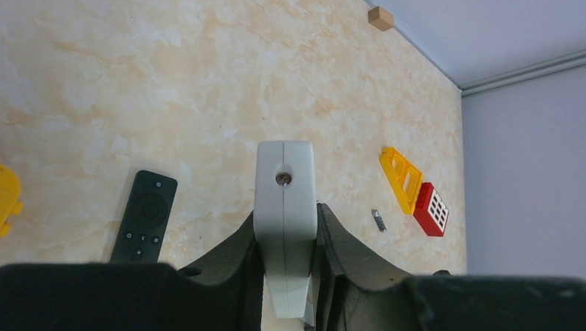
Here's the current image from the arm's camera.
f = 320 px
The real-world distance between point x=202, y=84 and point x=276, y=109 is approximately 0.105 meters.
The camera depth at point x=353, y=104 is 0.541 meters.
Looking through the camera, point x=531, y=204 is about 0.753 meters away.
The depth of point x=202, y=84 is 0.356 meters.
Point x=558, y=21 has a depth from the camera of 0.654 meters.
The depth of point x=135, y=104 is 0.305 meters.
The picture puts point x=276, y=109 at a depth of 0.424 meters.
